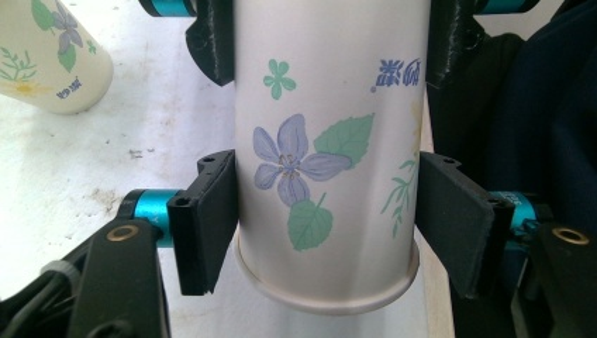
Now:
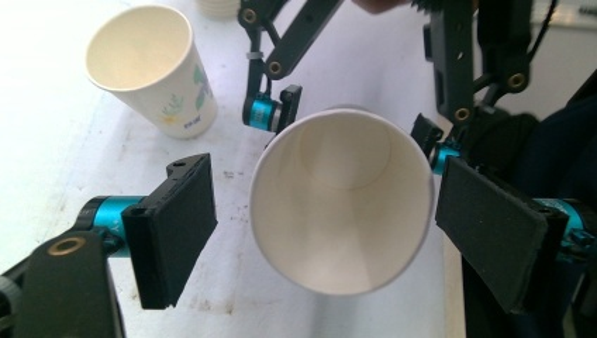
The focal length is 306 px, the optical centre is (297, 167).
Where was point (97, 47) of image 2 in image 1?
out of view
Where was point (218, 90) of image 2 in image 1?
[111, 42]
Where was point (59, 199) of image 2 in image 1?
out of view
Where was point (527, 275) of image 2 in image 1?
on the gripper
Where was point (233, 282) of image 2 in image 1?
hidden
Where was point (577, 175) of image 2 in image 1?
[576, 99]
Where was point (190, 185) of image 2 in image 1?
on the gripper
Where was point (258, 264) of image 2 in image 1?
hidden
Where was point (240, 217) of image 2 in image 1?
hidden
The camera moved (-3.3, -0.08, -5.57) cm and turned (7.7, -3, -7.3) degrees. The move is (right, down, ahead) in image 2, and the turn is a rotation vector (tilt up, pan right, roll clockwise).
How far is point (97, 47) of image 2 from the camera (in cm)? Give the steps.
In image 1: out of view, so can't triangulate
Depth ≈ 20.3 cm
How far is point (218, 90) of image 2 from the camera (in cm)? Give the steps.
In image 1: (111, 42)
Lens distortion: small
Corrected for the turn = (111, 42) rotated by (-7.7, 3, 7.3) degrees = (154, 71)
Parallax in x = 154 − 218 = -64 px
Pixels from centre = 154 − 297 = -143 px
Depth = (focal length × move right − pixels from centre × move ahead) ÷ parallax = (306 × (-3.3) − (-143) × (-5.57)) ÷ (-64) = (-1009.8 − 796.51) ÷ (-64) = -1806.31 ÷ (-64) = 28.2 cm
